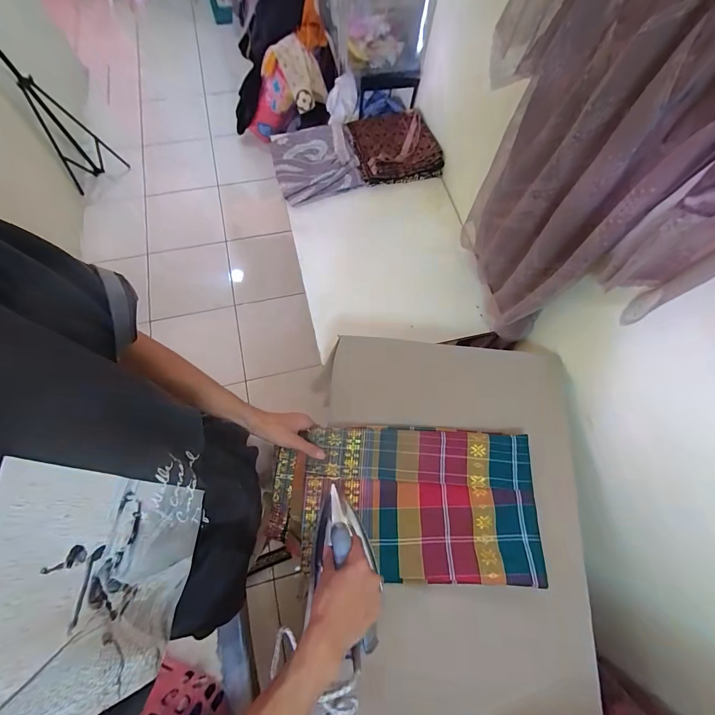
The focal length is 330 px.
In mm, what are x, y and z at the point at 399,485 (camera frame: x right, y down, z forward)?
(75, 229, 589)

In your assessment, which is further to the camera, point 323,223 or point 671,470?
point 323,223

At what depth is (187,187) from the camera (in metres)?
2.002

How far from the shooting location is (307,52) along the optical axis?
1676 millimetres

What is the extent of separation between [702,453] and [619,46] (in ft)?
1.850

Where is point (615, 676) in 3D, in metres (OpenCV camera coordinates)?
(0.539, 0.666, 0.690)

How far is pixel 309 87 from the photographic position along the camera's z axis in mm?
1692

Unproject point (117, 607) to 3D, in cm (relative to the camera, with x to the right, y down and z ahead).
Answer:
(-20.3, 21.0, 27.9)

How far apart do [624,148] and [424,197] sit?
65.9 cm

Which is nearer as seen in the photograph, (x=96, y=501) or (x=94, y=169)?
(x=96, y=501)

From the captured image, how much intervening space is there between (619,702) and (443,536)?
0.506 m

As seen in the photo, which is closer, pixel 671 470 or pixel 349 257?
pixel 671 470

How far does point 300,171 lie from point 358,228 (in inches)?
9.87

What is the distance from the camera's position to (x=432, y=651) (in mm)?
513

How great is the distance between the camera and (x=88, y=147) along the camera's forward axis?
1763 millimetres

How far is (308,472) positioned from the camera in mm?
587

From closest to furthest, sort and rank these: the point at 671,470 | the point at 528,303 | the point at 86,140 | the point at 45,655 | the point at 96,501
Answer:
the point at 45,655, the point at 96,501, the point at 671,470, the point at 528,303, the point at 86,140

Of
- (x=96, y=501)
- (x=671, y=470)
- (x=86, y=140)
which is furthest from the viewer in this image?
(x=86, y=140)

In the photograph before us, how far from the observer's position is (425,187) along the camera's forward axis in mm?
1046

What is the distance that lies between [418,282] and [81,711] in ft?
3.015

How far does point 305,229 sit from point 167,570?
2.871ft

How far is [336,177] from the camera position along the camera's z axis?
1009mm

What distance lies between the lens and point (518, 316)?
728 mm
